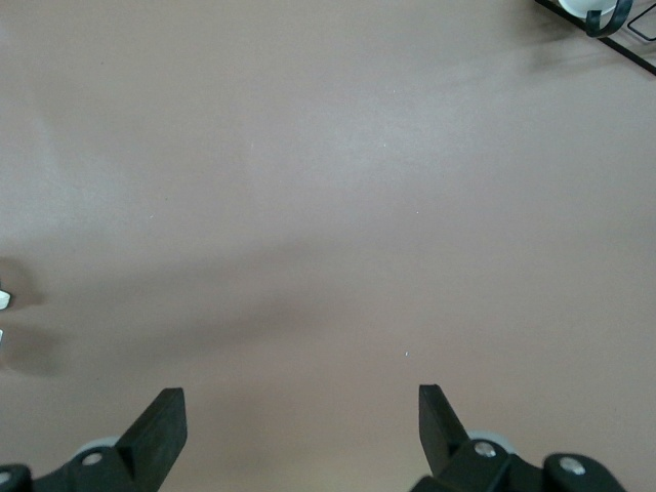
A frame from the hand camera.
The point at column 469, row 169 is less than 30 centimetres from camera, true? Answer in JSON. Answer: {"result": false}
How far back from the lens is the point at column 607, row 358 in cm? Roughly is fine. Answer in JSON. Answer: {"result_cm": 64}
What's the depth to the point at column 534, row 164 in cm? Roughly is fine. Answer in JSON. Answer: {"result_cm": 59}
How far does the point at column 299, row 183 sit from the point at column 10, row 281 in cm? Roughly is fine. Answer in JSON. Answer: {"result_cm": 48}
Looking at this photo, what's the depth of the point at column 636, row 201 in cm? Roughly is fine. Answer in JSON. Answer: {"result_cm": 60}
